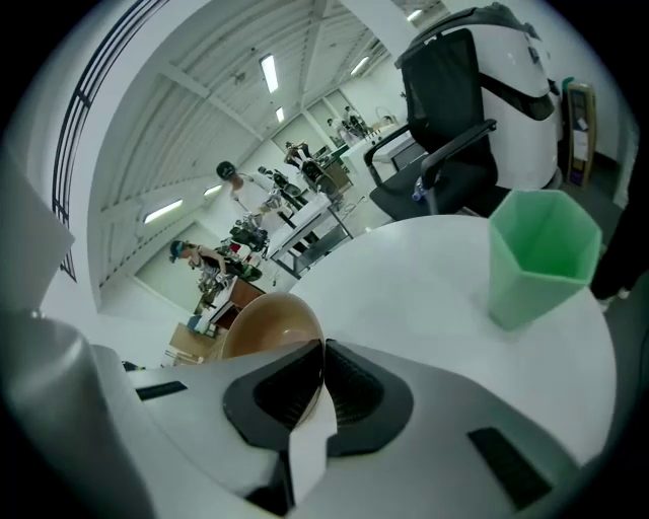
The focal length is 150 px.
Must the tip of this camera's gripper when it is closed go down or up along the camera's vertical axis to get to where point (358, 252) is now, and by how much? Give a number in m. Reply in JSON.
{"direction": "up", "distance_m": 0.072}

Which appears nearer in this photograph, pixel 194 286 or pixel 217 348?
pixel 217 348

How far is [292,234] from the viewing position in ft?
4.037

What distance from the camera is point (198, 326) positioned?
262.9 centimetres

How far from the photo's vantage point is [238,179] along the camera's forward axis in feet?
4.323

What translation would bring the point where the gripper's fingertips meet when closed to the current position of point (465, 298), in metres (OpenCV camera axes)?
(0.156, -0.017, 0.018)

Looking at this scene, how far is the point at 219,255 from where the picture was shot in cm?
174.0

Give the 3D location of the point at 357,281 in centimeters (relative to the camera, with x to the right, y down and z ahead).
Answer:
(5.0, 2.7, 23.2)

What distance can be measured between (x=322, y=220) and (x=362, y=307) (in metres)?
1.106

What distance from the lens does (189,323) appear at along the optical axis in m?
2.620

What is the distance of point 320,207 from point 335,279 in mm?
999

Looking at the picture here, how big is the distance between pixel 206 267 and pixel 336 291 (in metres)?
2.107

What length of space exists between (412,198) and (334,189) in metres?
2.460

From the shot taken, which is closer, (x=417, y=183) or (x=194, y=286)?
(x=417, y=183)

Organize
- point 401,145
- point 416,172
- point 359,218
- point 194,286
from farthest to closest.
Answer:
point 194,286 → point 359,218 → point 401,145 → point 416,172

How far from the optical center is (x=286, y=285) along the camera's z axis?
7.916 ft

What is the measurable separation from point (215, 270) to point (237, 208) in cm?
90.0

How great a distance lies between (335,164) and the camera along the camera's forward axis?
2.842 metres

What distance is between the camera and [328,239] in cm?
152.4

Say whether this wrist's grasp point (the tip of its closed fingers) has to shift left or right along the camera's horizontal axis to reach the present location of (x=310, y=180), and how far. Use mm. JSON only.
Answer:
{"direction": "left", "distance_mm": 254}

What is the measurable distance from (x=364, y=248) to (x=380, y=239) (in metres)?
0.032

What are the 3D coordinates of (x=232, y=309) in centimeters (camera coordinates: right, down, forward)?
(-125.3, 62.3, 185.5)

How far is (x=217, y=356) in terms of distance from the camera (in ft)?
6.734

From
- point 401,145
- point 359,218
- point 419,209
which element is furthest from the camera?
point 359,218

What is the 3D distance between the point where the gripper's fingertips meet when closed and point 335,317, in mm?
114

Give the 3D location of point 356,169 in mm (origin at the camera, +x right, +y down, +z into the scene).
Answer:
(728, -2170, 3155)
